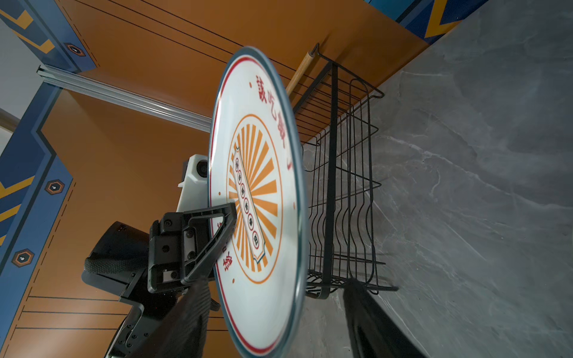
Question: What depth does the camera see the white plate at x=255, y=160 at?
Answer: roughly 14.0 cm

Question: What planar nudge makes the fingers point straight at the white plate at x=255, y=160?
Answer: left by 1.5 cm and up by 3.2 cm

